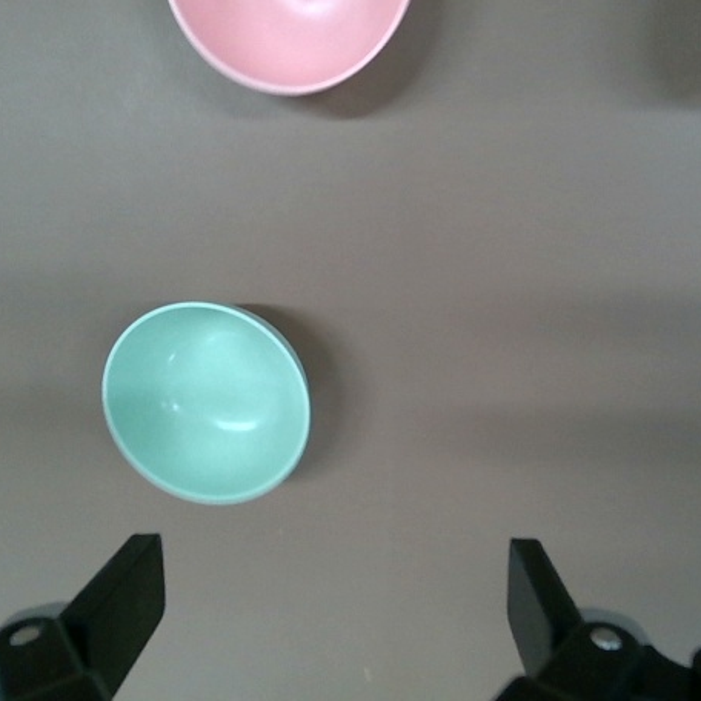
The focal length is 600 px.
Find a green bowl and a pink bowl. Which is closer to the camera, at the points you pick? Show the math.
Green bowl: at (205, 403), depth: about 42.5 cm
Pink bowl: at (289, 17), depth: about 35.1 cm
Compare the depths: 35.1 < 42.5
Closer: pink bowl
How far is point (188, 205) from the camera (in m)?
0.40
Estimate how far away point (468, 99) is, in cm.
36.5
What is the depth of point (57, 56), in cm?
38.1
